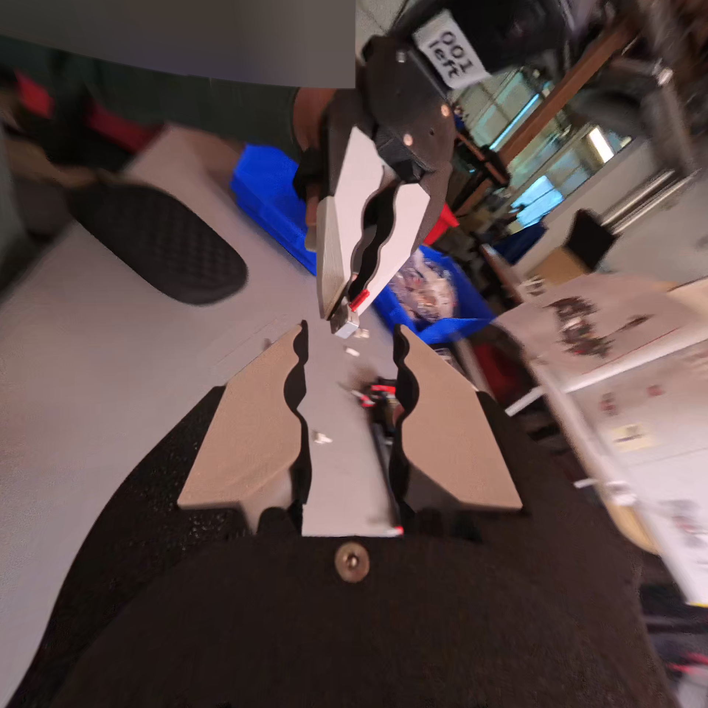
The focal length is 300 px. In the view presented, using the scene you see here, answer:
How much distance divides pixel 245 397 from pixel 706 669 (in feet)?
1.920

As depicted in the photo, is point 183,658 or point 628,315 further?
point 628,315

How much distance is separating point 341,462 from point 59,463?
23.4cm

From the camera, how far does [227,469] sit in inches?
2.70

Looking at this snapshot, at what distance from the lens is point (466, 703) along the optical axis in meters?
0.037

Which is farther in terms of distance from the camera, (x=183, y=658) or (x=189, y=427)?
(x=189, y=427)

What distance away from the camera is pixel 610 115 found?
4.153 m

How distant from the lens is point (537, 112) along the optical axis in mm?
3651

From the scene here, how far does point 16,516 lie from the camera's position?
0.573 ft

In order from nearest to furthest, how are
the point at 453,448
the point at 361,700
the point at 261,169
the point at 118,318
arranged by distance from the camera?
the point at 361,700, the point at 453,448, the point at 118,318, the point at 261,169

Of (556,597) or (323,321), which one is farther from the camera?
(323,321)

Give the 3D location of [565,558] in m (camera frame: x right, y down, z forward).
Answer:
(0.038, 0.037, 0.054)

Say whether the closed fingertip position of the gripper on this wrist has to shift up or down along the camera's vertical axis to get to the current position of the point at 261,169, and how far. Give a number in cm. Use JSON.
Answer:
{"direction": "up", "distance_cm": 30.0}

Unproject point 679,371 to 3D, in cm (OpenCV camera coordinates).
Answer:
(41.6, 2.2, 38.0)

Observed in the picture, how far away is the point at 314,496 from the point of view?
0.294 metres

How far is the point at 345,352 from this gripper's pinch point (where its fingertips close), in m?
0.302

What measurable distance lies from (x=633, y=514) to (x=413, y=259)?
52.9cm

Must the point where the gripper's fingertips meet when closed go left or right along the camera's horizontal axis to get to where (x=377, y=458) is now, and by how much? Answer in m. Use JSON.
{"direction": "right", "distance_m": 0.029}

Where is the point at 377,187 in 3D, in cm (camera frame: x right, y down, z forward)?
(1.3, -9.5, 16.9)

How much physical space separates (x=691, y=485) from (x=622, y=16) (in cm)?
504.3

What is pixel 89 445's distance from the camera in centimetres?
21.3

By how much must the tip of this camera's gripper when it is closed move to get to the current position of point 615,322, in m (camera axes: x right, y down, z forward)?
(0.393, -0.032, 0.293)

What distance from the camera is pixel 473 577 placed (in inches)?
1.88

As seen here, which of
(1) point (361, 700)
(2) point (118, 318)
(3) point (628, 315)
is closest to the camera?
(1) point (361, 700)

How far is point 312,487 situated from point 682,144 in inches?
216.47

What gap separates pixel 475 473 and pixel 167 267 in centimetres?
36.1

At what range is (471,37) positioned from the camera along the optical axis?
14.7cm
